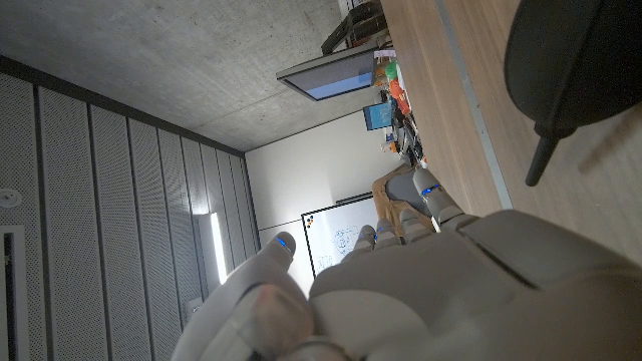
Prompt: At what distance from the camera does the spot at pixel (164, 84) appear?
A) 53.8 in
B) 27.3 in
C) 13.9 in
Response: A

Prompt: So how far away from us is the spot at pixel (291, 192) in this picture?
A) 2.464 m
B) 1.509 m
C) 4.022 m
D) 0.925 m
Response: A

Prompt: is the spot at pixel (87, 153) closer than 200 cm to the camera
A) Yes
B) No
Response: A

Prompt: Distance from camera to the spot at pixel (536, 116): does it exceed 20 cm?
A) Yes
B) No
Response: B

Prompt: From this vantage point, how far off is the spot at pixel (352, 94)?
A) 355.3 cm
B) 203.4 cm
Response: B

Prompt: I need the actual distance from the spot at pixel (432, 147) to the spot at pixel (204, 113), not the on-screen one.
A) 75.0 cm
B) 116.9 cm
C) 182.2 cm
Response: C

